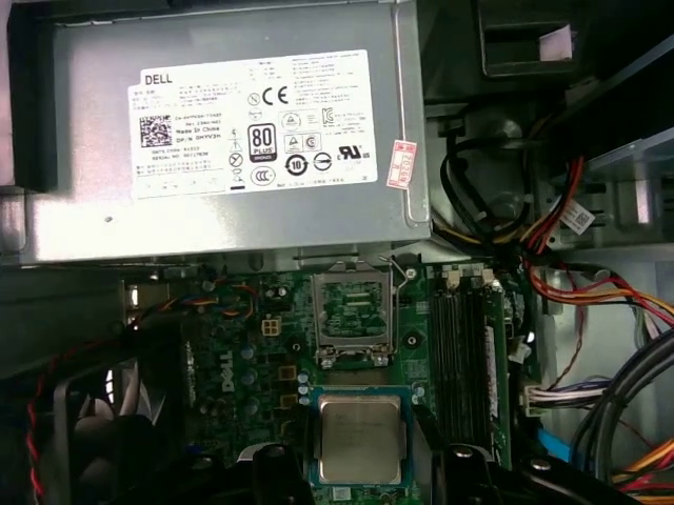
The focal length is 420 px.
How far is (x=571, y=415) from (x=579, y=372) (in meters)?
0.029

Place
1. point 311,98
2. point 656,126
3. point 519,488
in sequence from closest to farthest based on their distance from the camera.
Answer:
point 519,488
point 311,98
point 656,126

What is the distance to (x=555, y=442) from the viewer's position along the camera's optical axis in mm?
232

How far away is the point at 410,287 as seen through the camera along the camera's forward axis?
0.272 m

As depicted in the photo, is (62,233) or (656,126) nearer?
(62,233)

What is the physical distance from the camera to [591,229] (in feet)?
0.898

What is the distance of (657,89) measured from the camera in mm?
178

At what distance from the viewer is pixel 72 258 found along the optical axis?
132mm

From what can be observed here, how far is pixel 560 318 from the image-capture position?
0.913 feet

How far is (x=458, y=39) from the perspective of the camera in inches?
6.83

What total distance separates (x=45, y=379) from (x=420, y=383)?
205mm

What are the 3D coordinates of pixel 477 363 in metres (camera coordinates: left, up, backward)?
(-0.089, -0.068, -0.265)

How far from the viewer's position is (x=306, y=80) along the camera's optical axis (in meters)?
0.132

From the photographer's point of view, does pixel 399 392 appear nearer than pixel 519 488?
No

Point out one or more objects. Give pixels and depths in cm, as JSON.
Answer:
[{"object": "empty socket", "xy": [354, 316], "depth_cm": 27.2}, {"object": "cpu", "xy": [361, 440], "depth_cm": 15.2}]

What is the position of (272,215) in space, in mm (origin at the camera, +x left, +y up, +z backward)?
(21, 13, -131)

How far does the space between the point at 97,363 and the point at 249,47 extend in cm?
12.9

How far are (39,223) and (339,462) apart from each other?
5.13 inches
